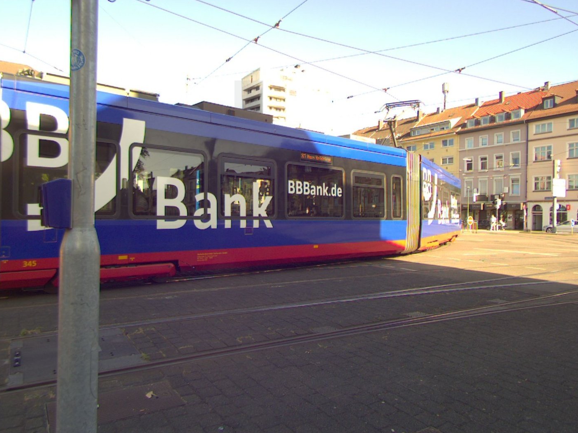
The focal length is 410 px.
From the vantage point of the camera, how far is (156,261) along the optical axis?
708cm

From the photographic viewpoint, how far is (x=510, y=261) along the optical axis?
1213 cm

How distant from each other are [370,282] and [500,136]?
6062cm

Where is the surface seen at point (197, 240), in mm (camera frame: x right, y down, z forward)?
(-1774, 447, 7685)

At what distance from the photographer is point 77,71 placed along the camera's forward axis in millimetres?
1538

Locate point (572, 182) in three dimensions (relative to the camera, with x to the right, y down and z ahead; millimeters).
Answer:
(35121, -4159, 53466)

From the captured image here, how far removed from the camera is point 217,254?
314 inches

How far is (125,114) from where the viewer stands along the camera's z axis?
6.70m

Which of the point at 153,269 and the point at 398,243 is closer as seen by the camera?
the point at 153,269

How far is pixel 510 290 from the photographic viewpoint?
25.4 feet

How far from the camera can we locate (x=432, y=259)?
478 inches

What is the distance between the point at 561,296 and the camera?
7101 mm

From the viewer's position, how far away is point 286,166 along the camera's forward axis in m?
9.33

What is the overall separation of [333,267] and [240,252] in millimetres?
2672

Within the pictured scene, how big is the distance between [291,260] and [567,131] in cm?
5577

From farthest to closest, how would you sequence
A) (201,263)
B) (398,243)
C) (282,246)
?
1. (398,243)
2. (282,246)
3. (201,263)

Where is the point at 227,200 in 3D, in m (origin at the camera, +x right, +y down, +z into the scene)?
(-1.24, -0.31, 8.10)

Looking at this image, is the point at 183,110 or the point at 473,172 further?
the point at 473,172

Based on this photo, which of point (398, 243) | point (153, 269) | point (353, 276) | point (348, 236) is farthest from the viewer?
point (398, 243)

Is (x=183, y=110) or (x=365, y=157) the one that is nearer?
(x=183, y=110)

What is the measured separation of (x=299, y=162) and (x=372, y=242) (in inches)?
138

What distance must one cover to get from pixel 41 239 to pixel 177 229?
7.39ft

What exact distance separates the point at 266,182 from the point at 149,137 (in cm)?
281
